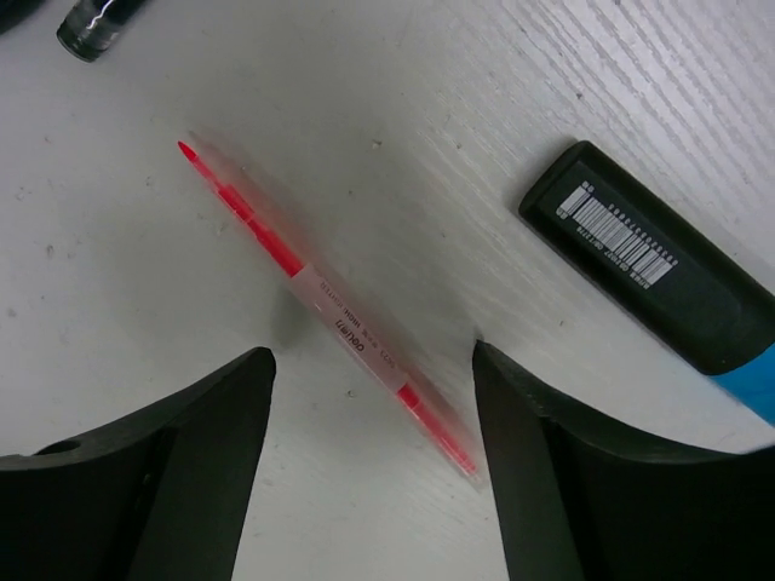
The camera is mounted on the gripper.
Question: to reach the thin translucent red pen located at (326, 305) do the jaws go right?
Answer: No.

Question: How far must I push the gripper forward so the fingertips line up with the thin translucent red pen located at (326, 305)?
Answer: 8 mm.

